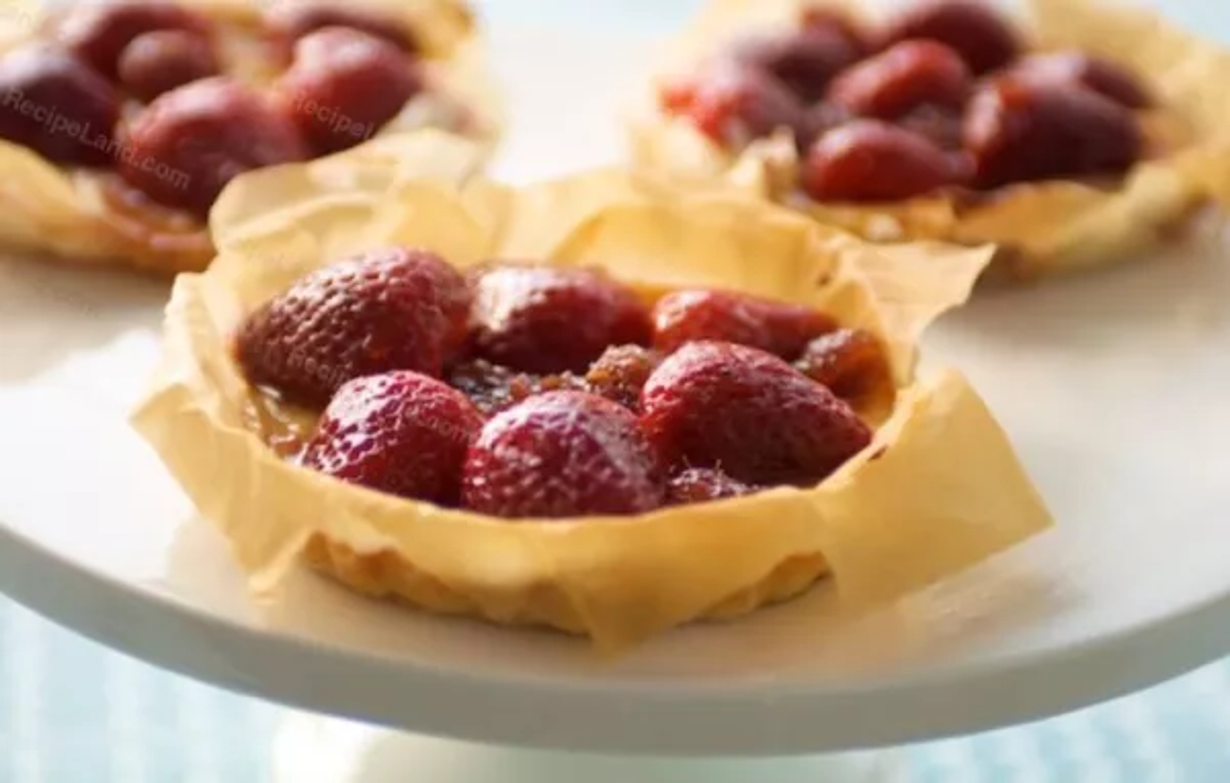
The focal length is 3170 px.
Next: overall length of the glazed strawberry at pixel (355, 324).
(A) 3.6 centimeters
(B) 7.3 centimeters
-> A
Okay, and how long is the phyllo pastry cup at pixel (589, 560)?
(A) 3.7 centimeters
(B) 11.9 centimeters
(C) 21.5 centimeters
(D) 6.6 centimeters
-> B
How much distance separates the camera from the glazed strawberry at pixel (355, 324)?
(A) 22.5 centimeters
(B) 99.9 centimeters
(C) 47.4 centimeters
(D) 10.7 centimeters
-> C
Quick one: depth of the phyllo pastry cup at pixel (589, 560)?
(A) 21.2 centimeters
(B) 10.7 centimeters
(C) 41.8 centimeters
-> C
